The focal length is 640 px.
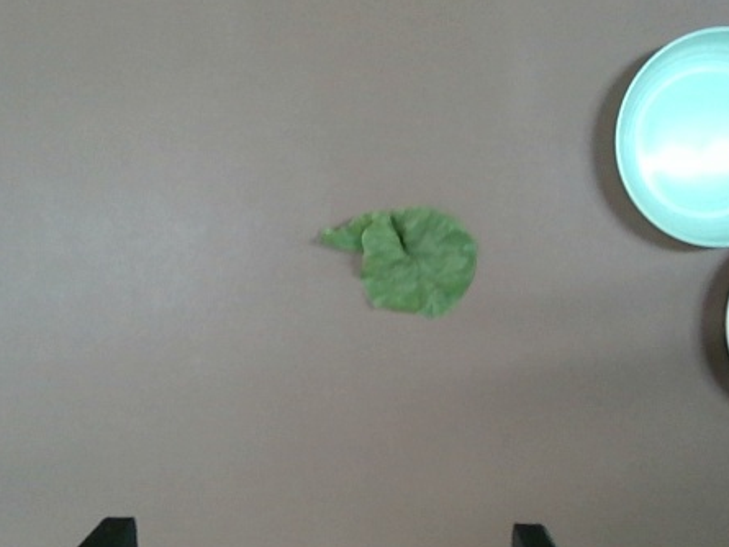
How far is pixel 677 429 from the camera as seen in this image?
61.7 centimetres

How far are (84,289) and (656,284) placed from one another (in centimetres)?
55.4

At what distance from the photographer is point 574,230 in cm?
61.5

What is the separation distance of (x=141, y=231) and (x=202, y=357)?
13.4cm

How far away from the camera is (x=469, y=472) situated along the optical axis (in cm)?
61.6

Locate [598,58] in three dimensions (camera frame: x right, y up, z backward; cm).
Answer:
(22.2, 20.4, -61.4)

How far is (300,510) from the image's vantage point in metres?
0.615

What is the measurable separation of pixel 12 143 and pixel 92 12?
14.5cm

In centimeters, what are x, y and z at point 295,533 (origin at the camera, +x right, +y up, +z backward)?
(-6.8, -25.8, -61.5)

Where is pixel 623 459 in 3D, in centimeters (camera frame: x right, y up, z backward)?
(25.7, -18.5, -61.7)

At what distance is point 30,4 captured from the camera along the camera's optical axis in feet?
1.999

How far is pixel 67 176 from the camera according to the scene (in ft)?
2.003

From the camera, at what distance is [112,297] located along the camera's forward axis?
612 mm

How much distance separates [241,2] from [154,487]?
0.474 m

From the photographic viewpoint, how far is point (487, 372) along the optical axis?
2.020 ft

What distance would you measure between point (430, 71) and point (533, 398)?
1.084ft

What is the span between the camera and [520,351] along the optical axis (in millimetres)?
616

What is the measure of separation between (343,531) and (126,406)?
24.6cm
